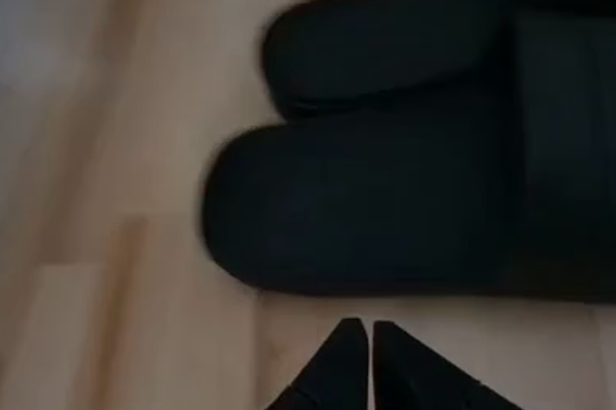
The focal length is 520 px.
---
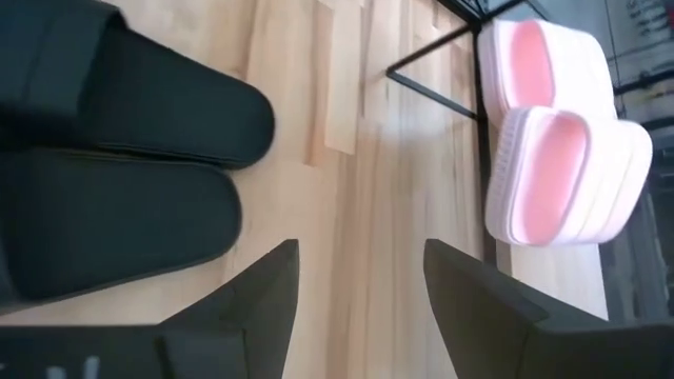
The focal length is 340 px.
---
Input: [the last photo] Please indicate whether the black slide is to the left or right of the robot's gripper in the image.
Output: left
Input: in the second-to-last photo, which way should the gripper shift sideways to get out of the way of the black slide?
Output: left
